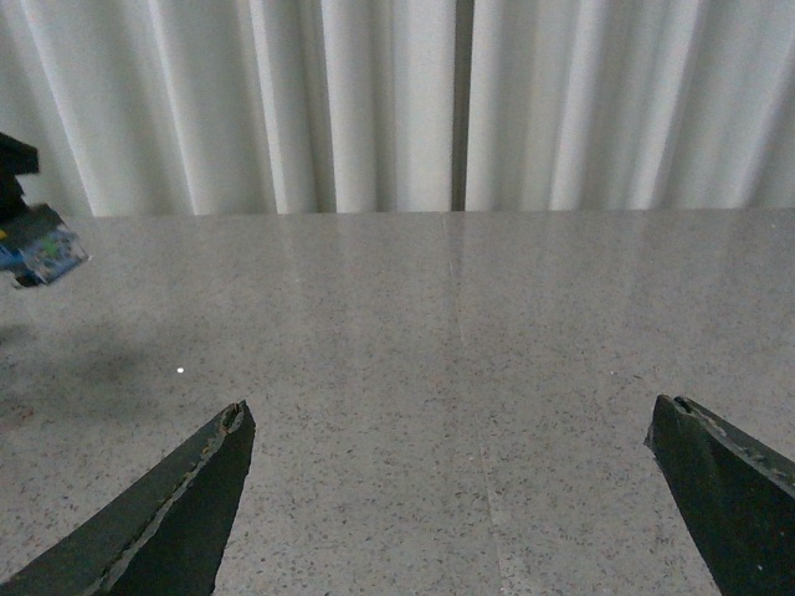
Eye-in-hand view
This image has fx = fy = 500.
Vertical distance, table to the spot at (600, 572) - 0.0 centimetres
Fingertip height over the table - 16.1 centimetres
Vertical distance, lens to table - 23.1 centimetres
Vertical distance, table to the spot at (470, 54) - 19.0 centimetres
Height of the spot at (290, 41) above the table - 20.8 centimetres
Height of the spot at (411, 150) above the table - 7.5 centimetres
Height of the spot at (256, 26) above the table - 22.5 centimetres
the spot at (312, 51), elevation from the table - 19.6 centimetres
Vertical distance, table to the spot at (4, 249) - 13.1 centimetres
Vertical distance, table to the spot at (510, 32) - 21.3 centimetres
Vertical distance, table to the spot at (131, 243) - 0.0 centimetres
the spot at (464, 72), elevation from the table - 16.9 centimetres
